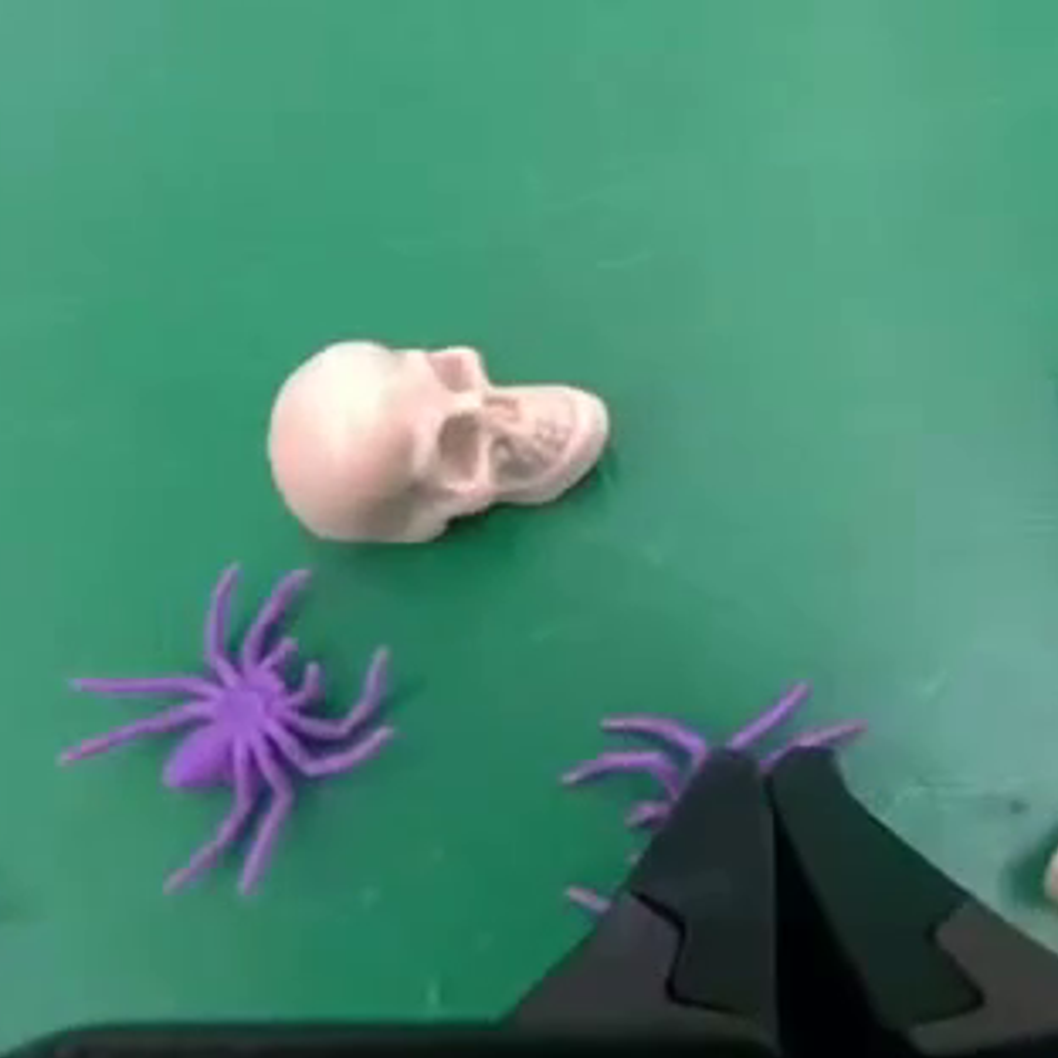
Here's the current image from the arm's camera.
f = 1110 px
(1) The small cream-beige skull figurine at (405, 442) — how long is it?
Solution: 3.4 centimeters.
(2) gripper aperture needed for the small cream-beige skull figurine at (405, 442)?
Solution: 1.8 centimeters.
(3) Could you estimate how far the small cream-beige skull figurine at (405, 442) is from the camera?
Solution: 10.6 centimeters.
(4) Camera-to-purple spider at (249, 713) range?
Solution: 11.5 centimeters.
